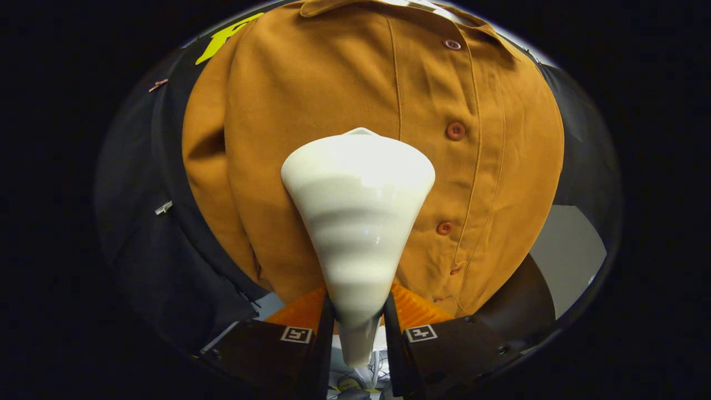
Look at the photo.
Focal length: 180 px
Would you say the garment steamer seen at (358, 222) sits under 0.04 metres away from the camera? no
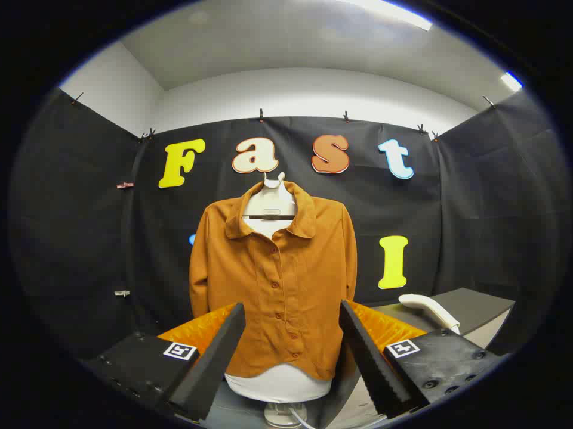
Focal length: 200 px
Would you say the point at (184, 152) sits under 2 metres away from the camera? yes
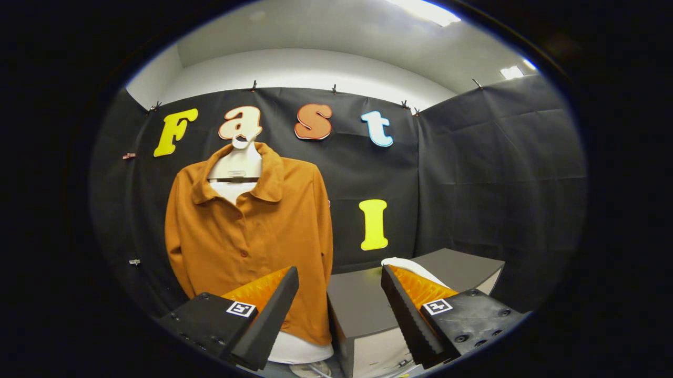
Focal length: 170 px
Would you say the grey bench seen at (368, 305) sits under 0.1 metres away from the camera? no
